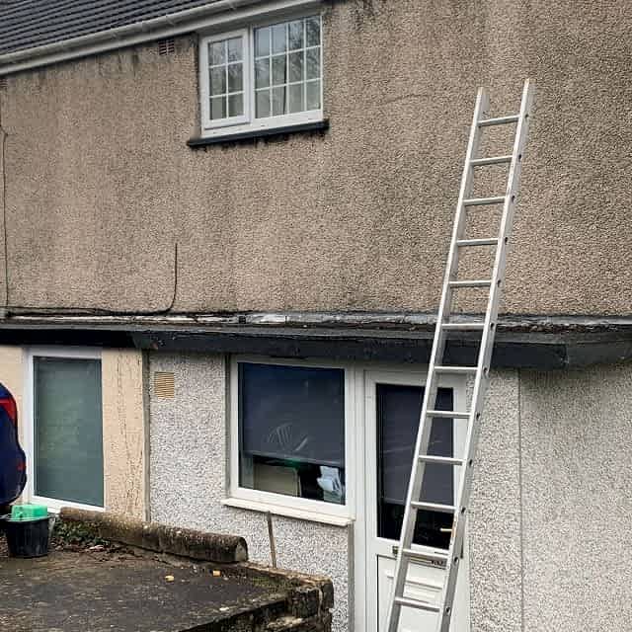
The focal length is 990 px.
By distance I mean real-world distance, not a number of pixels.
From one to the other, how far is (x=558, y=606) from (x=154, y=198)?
5.63 meters

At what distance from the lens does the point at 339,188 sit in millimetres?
8836

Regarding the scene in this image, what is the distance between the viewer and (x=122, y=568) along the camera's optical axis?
8430 mm

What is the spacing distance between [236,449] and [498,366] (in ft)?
10.1

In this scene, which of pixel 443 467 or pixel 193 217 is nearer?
pixel 443 467

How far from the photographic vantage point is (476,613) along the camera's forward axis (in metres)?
7.23

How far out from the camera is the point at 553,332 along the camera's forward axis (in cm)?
711

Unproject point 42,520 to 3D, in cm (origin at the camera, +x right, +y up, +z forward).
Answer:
(-244, -183, 884)

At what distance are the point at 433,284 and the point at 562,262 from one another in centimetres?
114

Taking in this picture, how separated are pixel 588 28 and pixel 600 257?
5.73 ft

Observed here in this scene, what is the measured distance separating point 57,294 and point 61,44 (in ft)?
8.91

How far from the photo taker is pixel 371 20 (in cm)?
866

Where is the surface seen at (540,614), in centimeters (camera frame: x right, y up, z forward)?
(159, -212, 701)

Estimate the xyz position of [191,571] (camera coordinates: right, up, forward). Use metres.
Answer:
(-1.04, -2.13, 8.27)

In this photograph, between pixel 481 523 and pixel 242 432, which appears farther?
pixel 242 432

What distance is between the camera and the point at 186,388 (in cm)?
938

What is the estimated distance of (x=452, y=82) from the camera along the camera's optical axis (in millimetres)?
8148

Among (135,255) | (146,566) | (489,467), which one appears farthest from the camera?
(135,255)

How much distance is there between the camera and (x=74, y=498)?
10539 millimetres

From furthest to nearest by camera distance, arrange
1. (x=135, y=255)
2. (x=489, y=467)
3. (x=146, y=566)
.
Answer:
(x=135, y=255), (x=146, y=566), (x=489, y=467)

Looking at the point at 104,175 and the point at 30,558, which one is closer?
the point at 30,558

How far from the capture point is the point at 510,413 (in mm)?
7082

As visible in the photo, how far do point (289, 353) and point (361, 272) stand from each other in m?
1.02
